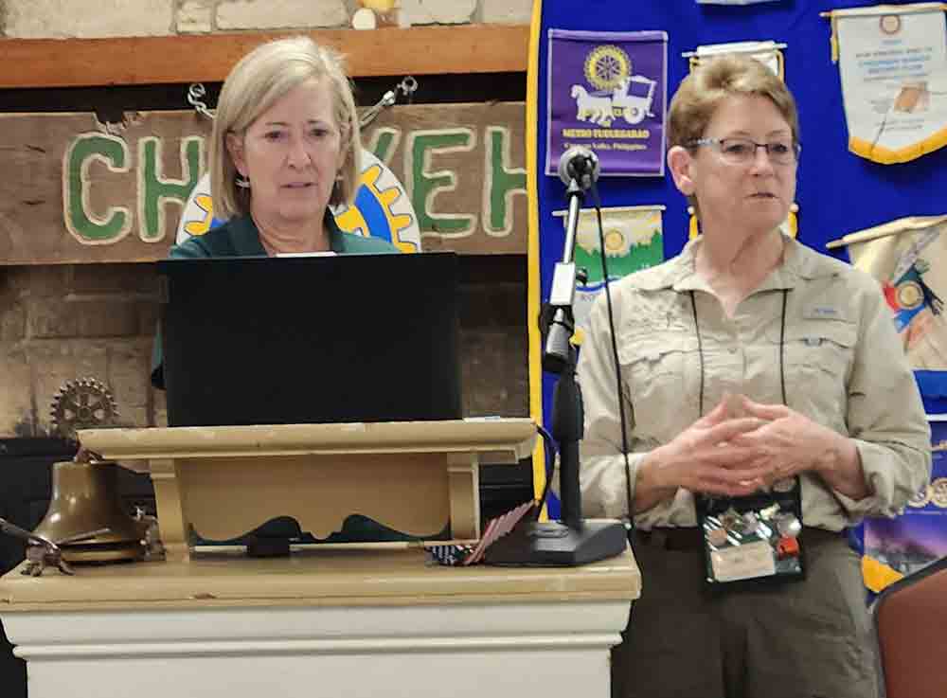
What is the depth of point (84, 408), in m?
3.504
